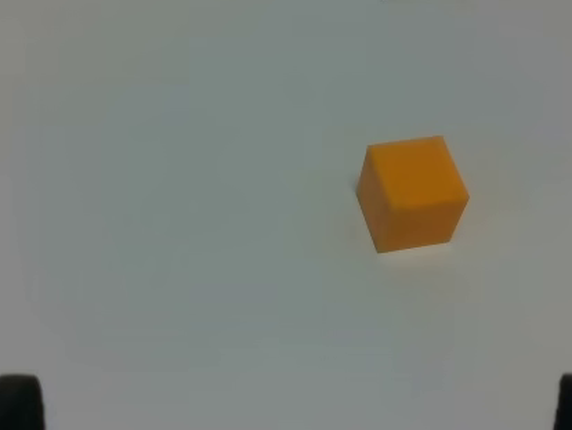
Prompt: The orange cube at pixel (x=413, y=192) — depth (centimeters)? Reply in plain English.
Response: Relative to the camera, the orange cube at pixel (x=413, y=192) sits at a depth of 33 centimeters.

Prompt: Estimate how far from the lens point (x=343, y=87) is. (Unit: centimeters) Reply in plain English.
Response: Relative to the camera, point (x=343, y=87) sits at a depth of 40 centimeters.

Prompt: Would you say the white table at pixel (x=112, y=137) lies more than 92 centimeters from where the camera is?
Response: no

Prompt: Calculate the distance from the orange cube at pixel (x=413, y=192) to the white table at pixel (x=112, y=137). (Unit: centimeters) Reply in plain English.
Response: The vector from the orange cube at pixel (x=413, y=192) to the white table at pixel (x=112, y=137) has a length of 14 centimeters.

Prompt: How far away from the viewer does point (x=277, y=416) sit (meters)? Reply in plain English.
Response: Looking through the camera, point (x=277, y=416) is about 0.29 meters away.

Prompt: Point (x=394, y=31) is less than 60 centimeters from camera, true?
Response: yes

